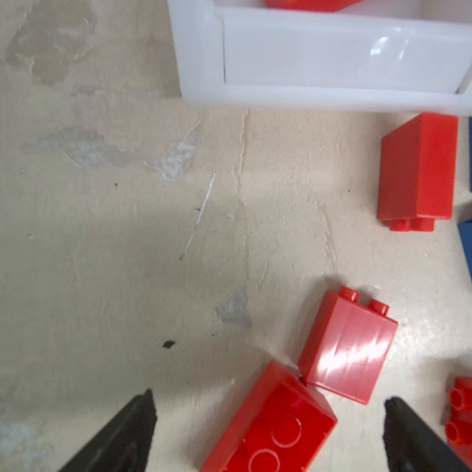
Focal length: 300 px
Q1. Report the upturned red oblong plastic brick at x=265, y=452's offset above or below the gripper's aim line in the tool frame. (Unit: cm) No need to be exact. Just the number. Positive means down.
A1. 4

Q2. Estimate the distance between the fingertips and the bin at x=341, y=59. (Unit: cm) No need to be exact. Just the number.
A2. 11

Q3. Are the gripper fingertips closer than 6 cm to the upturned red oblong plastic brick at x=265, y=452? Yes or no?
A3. Yes

